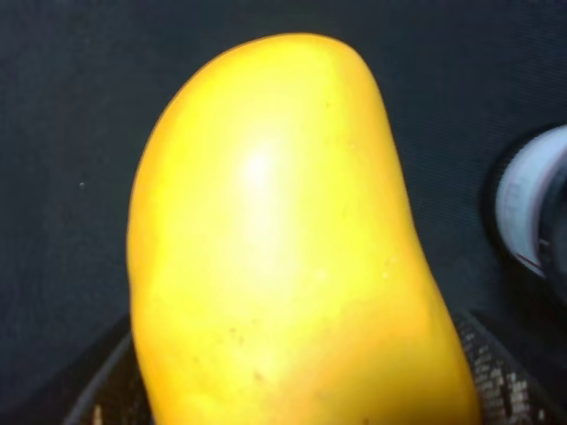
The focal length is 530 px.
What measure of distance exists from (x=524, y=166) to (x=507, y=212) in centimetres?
2.5

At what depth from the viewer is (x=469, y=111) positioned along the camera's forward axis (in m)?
0.293

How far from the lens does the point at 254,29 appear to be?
0.295 metres

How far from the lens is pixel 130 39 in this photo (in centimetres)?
29.7

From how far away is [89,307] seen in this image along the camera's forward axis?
1.051 ft

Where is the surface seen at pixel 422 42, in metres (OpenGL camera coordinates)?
(0.076, 0.094, -0.290)

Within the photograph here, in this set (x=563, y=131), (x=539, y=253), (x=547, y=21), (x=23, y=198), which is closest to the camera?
(x=539, y=253)

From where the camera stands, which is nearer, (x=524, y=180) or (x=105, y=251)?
(x=524, y=180)

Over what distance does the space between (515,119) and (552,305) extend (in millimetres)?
108

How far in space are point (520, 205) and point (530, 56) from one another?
0.323 feet

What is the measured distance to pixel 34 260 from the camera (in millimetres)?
319

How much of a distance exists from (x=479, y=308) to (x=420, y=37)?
15.5 cm

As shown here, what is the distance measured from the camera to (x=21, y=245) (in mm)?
318

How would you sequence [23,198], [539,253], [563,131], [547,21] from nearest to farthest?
[539,253]
[563,131]
[547,21]
[23,198]

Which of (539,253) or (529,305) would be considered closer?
(539,253)

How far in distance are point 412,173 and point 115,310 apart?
0.627 feet

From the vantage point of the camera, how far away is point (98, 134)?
0.305m

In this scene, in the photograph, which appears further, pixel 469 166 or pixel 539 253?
pixel 469 166

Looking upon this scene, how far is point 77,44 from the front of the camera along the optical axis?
300 millimetres

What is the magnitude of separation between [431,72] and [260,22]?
0.318ft

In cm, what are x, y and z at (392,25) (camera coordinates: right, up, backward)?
(6.0, 10.3, -29.0)

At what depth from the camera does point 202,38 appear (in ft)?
0.969

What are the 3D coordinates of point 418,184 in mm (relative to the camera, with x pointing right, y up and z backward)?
(77, 18, -300)
